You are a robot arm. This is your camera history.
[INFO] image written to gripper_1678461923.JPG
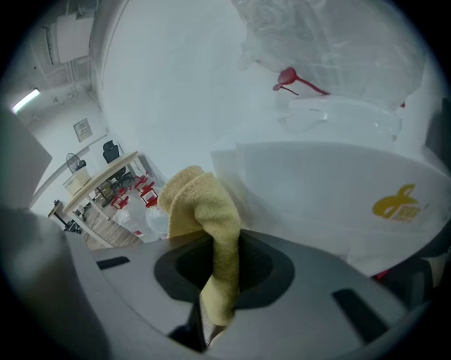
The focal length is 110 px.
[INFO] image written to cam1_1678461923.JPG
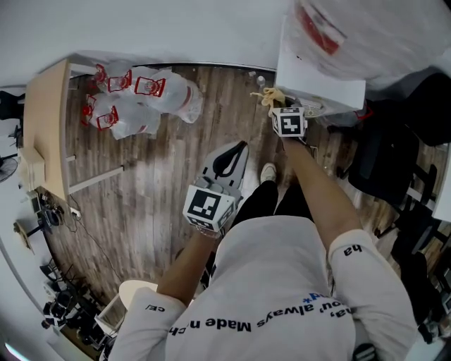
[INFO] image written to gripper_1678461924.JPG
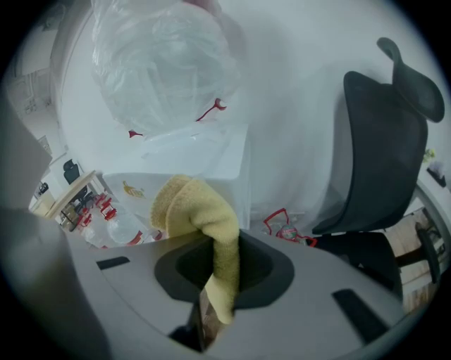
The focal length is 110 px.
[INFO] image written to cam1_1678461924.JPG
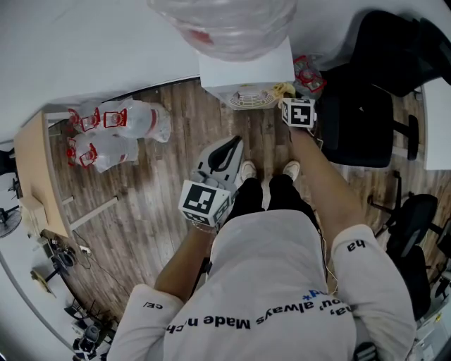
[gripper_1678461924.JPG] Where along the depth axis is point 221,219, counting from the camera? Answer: approx. 86mm
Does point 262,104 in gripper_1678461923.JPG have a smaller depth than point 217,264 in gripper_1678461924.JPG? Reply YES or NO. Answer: NO
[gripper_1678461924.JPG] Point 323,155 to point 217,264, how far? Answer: approx. 399mm
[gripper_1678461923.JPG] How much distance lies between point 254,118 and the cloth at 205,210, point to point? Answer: approx. 283mm
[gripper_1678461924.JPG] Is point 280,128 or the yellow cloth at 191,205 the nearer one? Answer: the yellow cloth at 191,205
